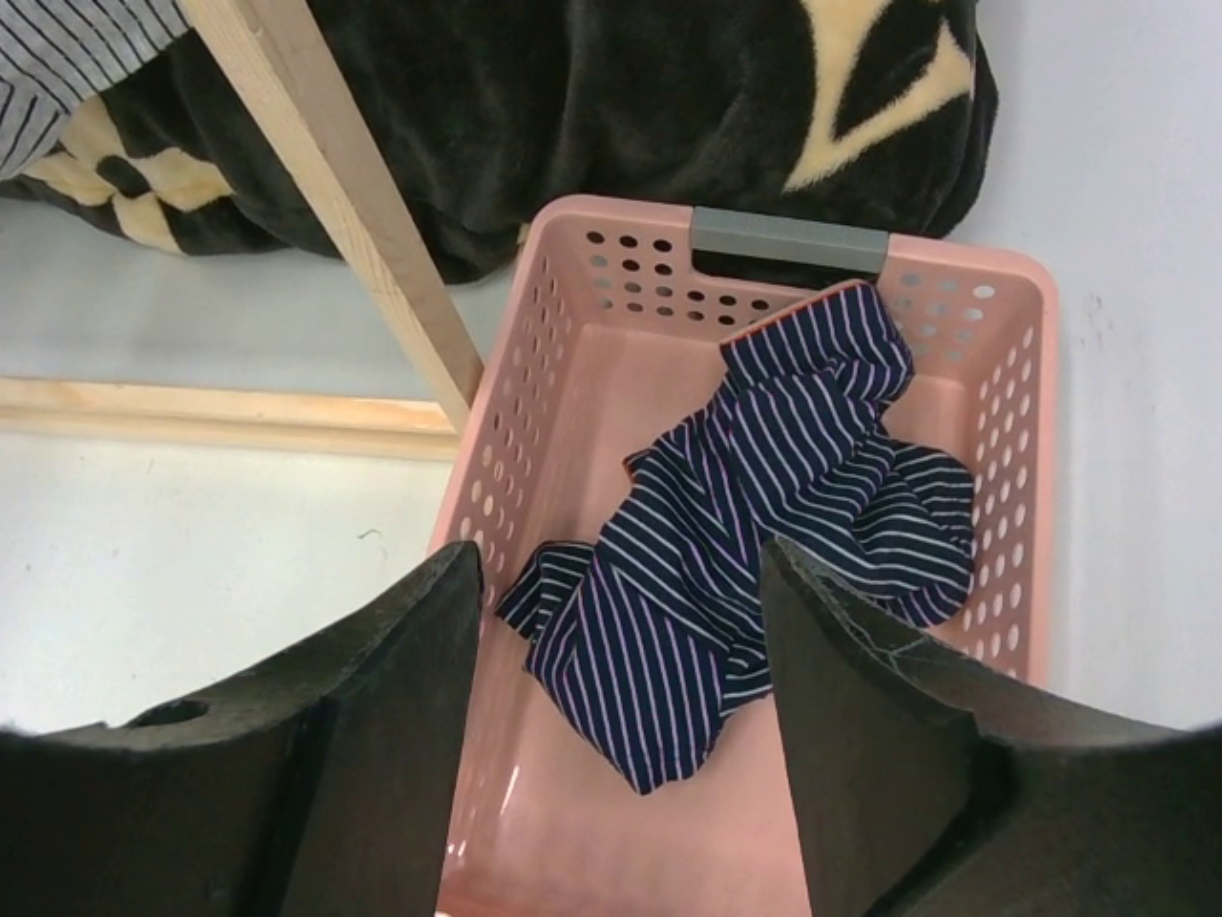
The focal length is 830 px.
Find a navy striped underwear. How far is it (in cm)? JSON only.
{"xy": [632, 610], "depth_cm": 31.7}
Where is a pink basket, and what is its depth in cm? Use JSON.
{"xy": [571, 845], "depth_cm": 32.7}
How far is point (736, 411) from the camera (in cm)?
30.9
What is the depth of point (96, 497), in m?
0.40
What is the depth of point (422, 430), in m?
0.35
